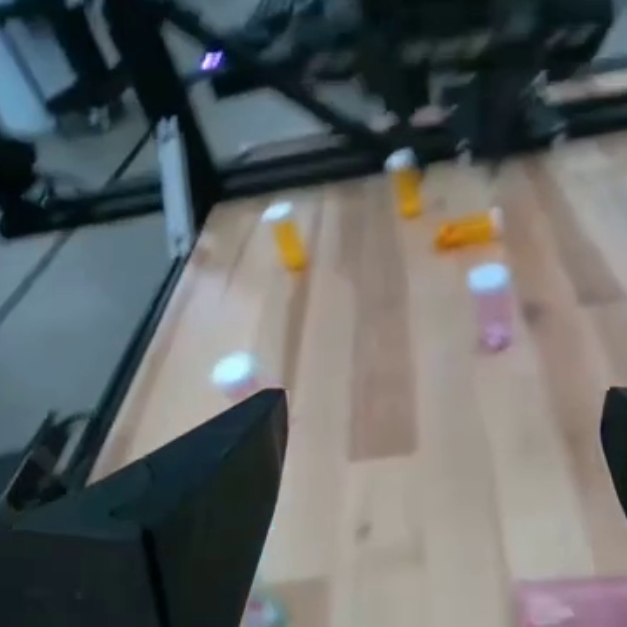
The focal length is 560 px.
> In the photo, does the orange bottle at (474, 229) lie right or left of the white cap at (234, 371)?
right
> Do the jaws appear to the right of the pink bottle at (488, 277)?
no
> On the screen, to get to the white cap at (234, 371), which vertical direction does the orange bottle at (474, 229) need to take?
down
> Does the white cap at (234, 371) have to move farther from or closer to the camera to get to the orange bottle at (474, 229)?
farther
> Would the fingertips overshoot the level of the pink bottle at (488, 277) were the gripper moved 0.37 meters forward along its axis?
yes
